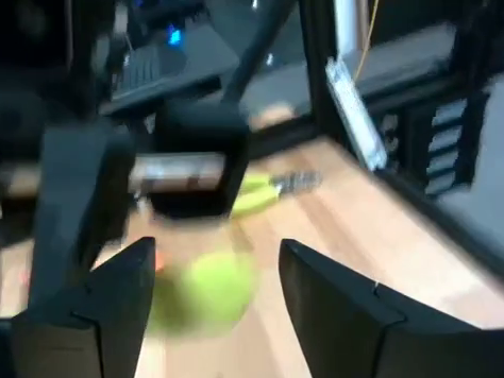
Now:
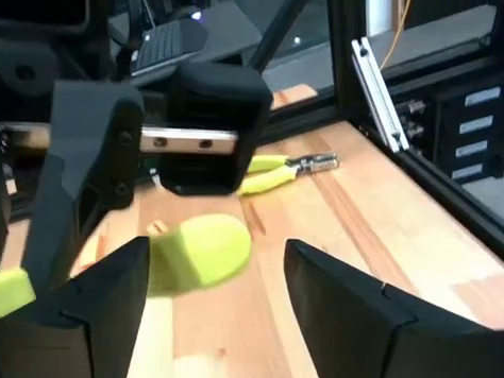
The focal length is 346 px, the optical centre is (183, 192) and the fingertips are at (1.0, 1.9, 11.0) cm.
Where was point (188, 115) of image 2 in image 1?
[174, 148]
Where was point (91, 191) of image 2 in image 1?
[86, 232]
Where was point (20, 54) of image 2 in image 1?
[5, 102]
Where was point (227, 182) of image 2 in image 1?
[215, 211]
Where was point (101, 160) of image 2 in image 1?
[94, 204]
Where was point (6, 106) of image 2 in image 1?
out of view
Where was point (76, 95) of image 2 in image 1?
[65, 142]
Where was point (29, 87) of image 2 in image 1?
[14, 133]
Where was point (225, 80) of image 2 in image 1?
[209, 121]
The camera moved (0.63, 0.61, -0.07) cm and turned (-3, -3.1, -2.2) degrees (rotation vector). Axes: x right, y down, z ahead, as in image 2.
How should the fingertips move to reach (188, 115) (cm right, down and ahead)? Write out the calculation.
In image 1: (174, 148)
Lens distortion: small
With the camera's turn undone = (174, 148) rotated by (3, 3.1, 2.2) degrees = (195, 129)
Shift in y = 129 − 115 = 14 px
Pixels from centre = 129 − 192 = -63 px
Depth = (focal length × move down − pixels from centre × move ahead) / shift = (346 × 0.61 − (-63) × (-0.07)) / 14 = (211.06 − 4.41) / 14 = 206.65 / 14 = 14.8 cm
Right of the camera = (x − centre x) × depth / focal length = (188 − 183) × 14.8 / 346 = 0.2 cm
Down from the camera = (y − centre y) × depth / focal length = (115 − 192) × 14.8 / 346 = -3.3 cm
From the fingertips = (right, down, depth) − fingertips = (0.2, -3.3, 14.8) − (1.0, 1.9, 11.0) = (-0.8, -5.2, 3.8) cm
Would closing now pinch that exact spot? no
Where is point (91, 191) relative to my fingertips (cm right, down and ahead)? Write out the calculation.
In image 1: (86, 232)
Lens distortion: small
With the camera's turn undone = (86, 232) rotated by (3, 3.1, 2.2) degrees = (105, 210)
Shift in y = 210 − 191 = 19 px
Pixels from centre = 210 − 192 = 18 px
Depth = (focal length × move down − pixels from centre × move ahead) / shift = (346 × 0.61 − 18 × (-0.07)) / 19 = (211.06 − (-1.26)) / 19 = 212.32 / 19 = 11.2 cm
Right of the camera = (x − centre x) × depth / focal length = (91 − 183) × 11.2 / 346 = -3.0 cm
Down from the camera = (y − centre y) × depth / focal length = (191 − 192) × 11.2 / 346 = 0.0 cm
From the fingertips = (right, down, depth) − fingertips = (-3.0, 0.0, 11.2) − (1.0, 1.9, 11.0) = (-4.0, -1.9, 0.2) cm
Would closing now pinch that exact spot? maybe
